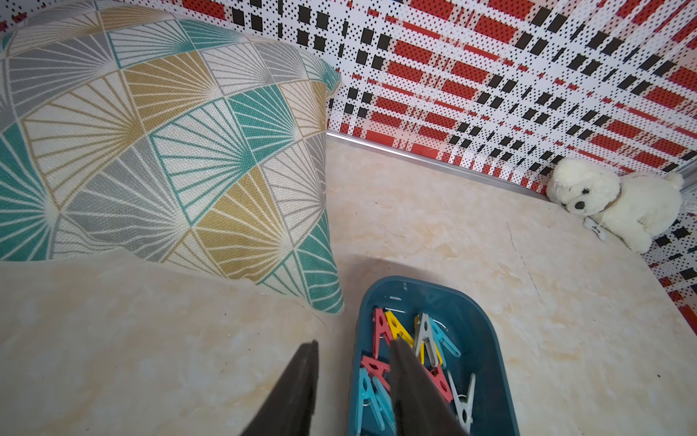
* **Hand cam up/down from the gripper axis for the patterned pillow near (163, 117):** Up
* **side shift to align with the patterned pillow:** 6.0in left
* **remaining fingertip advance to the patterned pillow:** 5.9in
